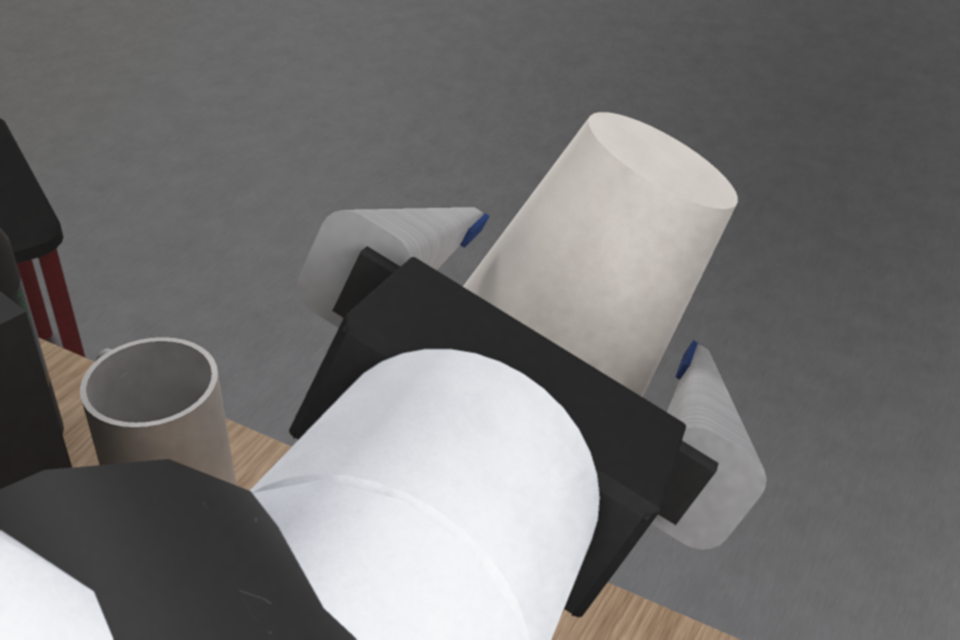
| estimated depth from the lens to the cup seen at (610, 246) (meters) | 0.394 |
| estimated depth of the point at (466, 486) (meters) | 0.228 |
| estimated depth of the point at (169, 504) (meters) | 0.183 |
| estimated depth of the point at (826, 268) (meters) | 2.334 |
